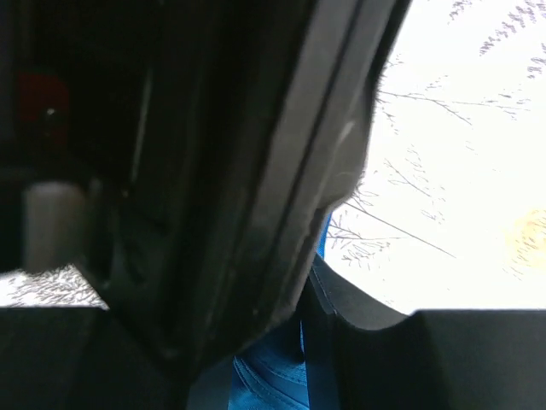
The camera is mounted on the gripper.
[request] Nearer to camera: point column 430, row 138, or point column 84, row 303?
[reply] Point column 430, row 138, I think.
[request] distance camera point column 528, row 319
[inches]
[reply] About 1.3 inches from the camera.
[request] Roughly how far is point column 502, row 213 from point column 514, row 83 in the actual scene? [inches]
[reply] It comes to 2.1 inches.
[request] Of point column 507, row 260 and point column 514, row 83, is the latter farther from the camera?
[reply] Nope
